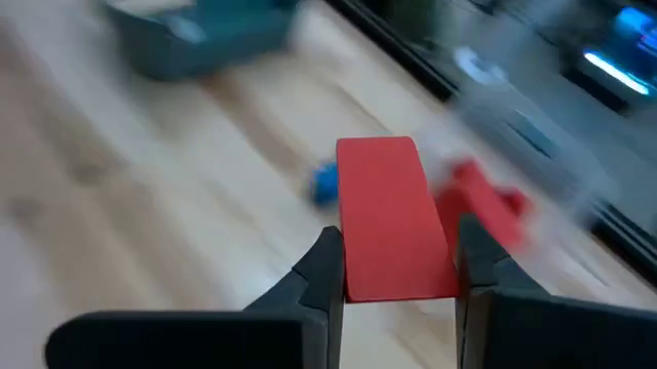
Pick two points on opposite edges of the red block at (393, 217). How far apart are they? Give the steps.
True span: about 2.9 cm
Endpoints: (341, 222), (437, 214)
Span in pixels = sqrt((437 - 341)^2 + (222 - 214)^2) = 96 px
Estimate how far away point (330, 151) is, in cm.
32.6
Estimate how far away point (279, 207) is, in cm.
28.3
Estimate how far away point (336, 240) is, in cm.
9.2
